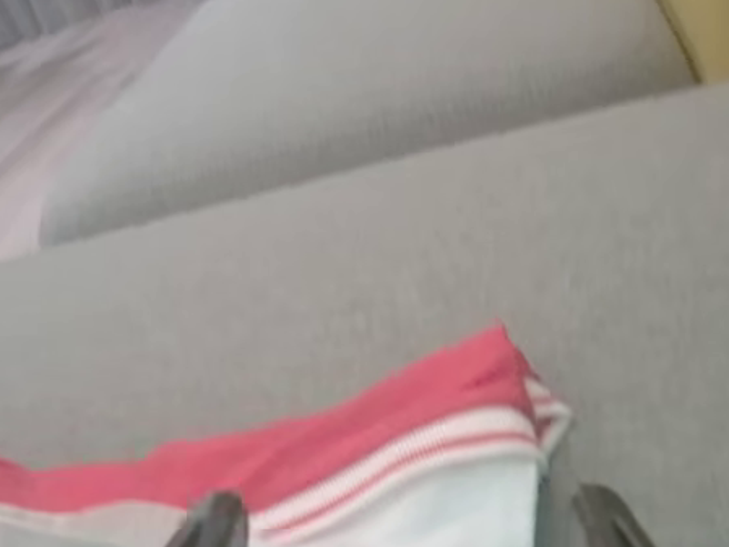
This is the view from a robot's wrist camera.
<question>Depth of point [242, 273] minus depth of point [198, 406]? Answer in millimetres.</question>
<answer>83</answer>
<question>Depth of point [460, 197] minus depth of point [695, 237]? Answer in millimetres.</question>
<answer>86</answer>
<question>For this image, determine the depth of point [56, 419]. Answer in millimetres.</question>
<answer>308</answer>
